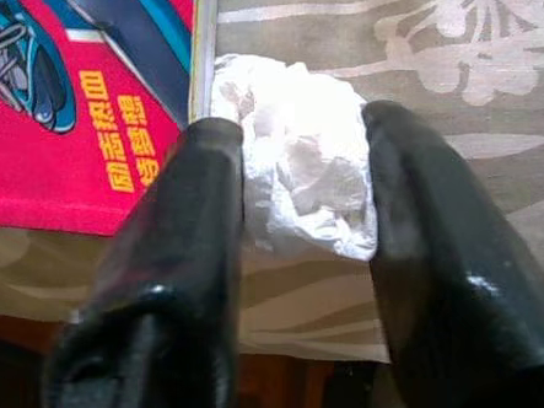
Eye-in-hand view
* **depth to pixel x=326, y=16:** 0.108 m.
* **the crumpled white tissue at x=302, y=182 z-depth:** 0.091 m.
